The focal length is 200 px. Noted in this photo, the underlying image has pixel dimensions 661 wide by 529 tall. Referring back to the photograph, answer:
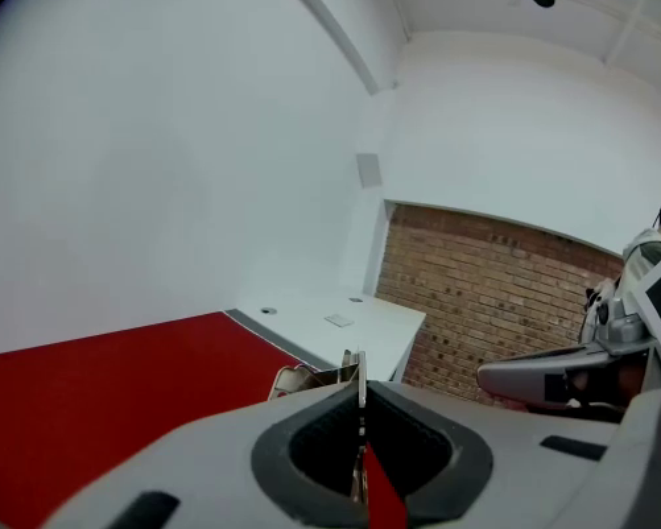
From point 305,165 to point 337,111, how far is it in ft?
1.322

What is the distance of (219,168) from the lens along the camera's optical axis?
596mm

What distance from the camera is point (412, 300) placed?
4.443ft

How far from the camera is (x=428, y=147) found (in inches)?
45.51

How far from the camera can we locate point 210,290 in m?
0.654

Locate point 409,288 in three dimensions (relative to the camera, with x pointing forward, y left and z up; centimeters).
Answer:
(137.0, -57.6, -17.0)

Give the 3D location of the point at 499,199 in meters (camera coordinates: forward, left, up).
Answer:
(0.923, -0.989, 0.421)

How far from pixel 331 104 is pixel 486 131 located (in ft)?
3.245

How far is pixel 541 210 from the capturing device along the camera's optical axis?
77.9 cm

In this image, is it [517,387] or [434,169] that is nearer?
[517,387]

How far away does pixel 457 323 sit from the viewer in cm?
116.6

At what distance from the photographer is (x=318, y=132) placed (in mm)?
903

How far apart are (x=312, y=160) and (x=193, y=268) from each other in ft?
2.276

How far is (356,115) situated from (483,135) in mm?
828

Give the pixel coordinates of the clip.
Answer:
(362,379)

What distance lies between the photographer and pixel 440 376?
120.9cm

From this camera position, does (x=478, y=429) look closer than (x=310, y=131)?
Yes

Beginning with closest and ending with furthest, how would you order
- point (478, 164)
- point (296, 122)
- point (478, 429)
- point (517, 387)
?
point (478, 429), point (517, 387), point (296, 122), point (478, 164)
